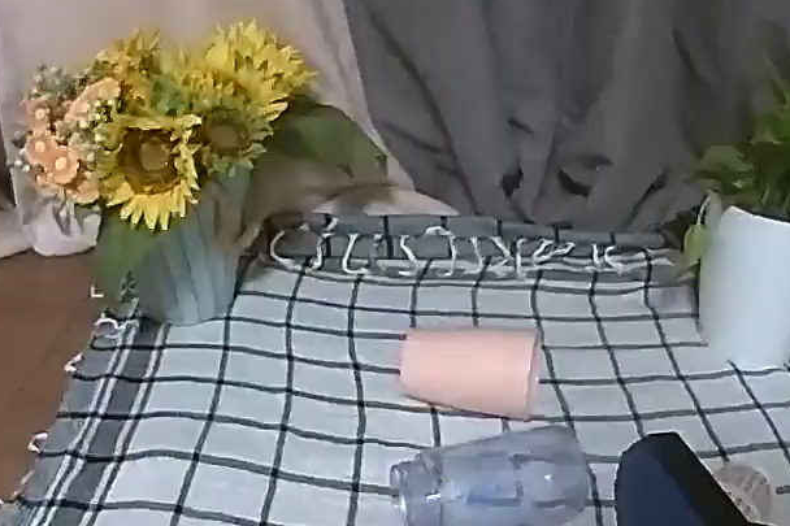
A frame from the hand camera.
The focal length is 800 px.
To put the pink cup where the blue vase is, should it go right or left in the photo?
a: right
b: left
b

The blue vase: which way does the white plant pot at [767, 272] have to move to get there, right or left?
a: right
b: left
b

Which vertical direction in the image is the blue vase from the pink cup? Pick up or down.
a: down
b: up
b

